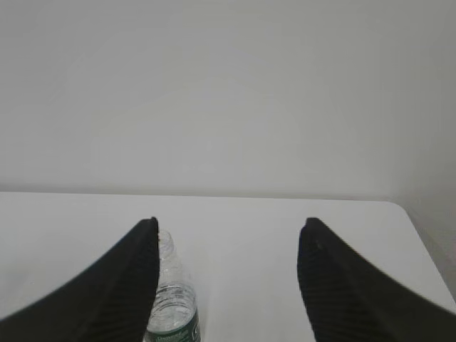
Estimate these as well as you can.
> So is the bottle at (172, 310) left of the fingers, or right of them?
left
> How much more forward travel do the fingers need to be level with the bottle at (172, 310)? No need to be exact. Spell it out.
fifteen centimetres
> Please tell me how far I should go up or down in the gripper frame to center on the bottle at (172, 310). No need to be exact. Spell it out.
twenty centimetres down
